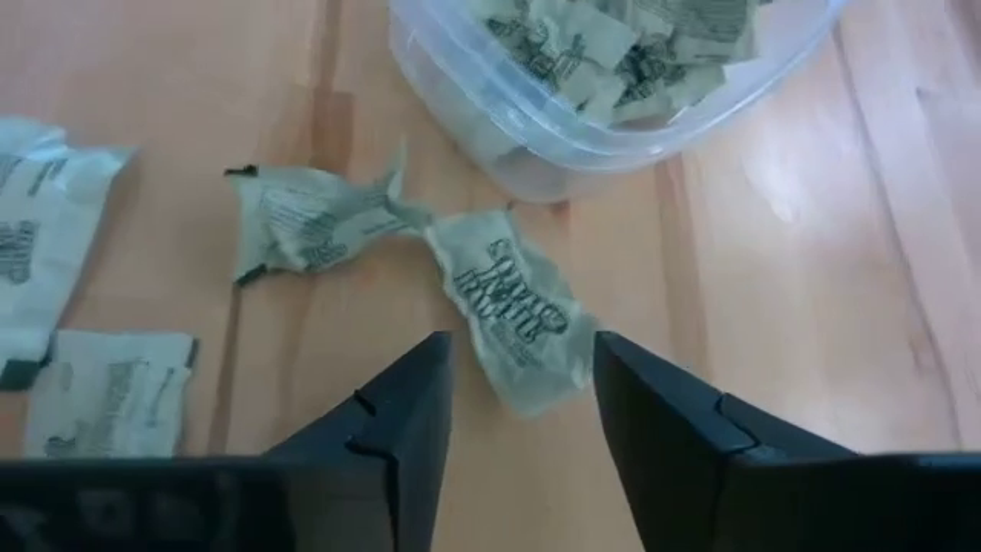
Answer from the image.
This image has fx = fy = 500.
- lateral and vertical fingertip move to the single packet at <515, 313>: left 3 mm and up 2 mm
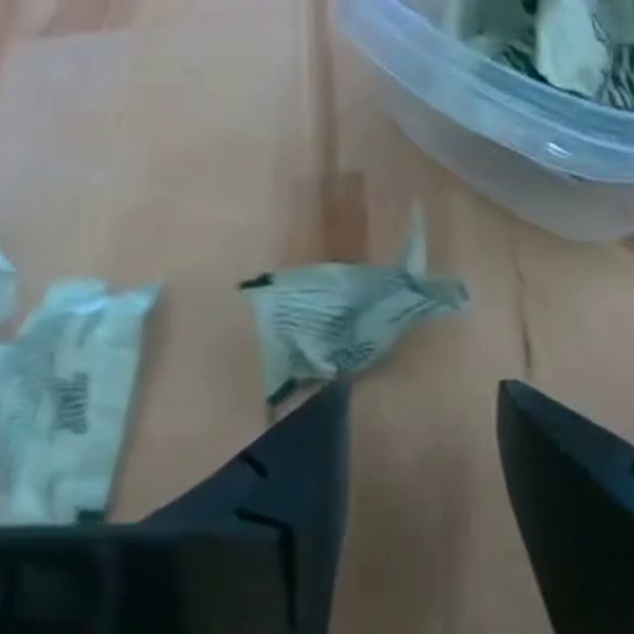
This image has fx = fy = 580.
- lateral and vertical fingertip move to the crumpled packet: left 18 mm and up 14 mm
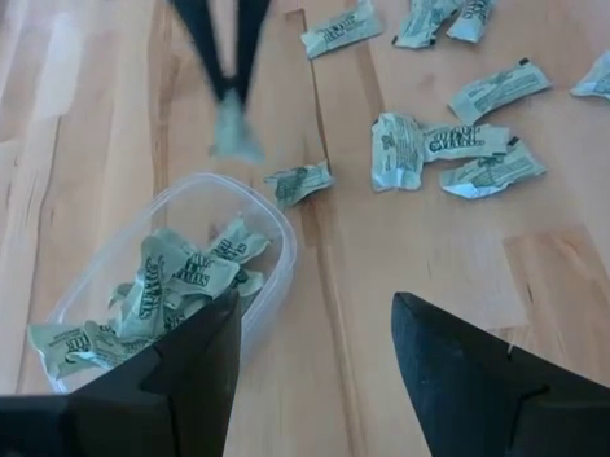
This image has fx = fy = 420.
- lateral and vertical fingertip move to the crinkled green-white paper packets at <425, 140>: right 81 mm and up 23 mm
